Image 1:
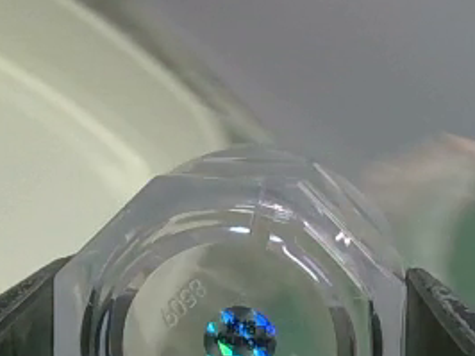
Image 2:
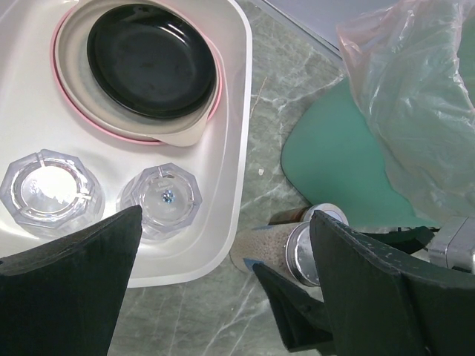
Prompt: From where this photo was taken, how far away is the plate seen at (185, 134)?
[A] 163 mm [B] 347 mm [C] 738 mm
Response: B

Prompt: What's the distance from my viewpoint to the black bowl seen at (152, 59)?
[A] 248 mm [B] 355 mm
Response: B

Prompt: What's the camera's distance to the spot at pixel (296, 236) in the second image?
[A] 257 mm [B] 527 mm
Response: A

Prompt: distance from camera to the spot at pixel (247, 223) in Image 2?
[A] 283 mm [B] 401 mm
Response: B

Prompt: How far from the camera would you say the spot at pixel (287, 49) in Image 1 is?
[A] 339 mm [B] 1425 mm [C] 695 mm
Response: C

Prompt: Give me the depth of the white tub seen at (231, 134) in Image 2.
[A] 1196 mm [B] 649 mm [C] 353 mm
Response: C

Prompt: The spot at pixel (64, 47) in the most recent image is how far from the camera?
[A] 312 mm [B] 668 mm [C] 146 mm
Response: A

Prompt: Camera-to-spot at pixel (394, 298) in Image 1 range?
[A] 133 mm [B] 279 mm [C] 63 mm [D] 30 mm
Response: A

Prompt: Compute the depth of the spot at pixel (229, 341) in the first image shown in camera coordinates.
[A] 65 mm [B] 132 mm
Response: B

